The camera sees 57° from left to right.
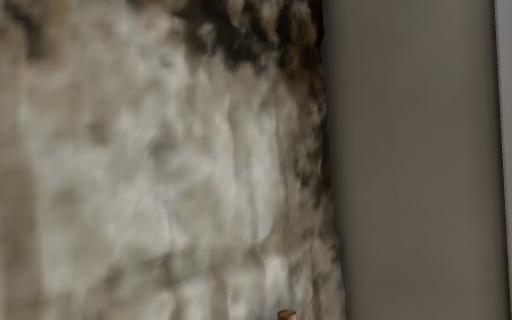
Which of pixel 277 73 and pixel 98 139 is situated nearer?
pixel 98 139

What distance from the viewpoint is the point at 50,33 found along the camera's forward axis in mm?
358

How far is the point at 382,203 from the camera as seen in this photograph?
661mm

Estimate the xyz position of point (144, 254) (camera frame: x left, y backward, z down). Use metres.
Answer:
(0.099, -0.422, 0.084)

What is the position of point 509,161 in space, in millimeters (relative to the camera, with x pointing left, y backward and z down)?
(-295, -551, 2)

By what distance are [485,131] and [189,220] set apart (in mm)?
374

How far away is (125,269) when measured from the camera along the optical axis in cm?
41.1

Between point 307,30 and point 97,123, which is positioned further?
point 307,30

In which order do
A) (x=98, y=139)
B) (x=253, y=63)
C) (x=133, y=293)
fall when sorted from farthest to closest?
1. (x=253, y=63)
2. (x=133, y=293)
3. (x=98, y=139)

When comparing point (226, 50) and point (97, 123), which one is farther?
point (226, 50)

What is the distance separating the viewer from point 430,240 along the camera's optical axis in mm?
623

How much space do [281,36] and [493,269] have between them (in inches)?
15.40

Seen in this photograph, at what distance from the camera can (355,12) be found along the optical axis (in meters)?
0.669

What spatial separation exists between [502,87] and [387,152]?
164 millimetres

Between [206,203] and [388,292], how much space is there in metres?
0.328

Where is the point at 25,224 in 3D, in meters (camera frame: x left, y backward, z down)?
(0.165, -0.339, 0.046)

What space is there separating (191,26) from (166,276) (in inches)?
9.82

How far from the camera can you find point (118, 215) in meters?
0.399

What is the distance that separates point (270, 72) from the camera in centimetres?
58.7

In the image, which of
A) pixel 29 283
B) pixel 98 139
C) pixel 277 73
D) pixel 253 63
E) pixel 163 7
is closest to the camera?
pixel 29 283

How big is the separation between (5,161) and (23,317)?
113mm

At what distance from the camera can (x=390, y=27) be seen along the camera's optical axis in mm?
640

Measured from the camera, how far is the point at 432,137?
0.614m
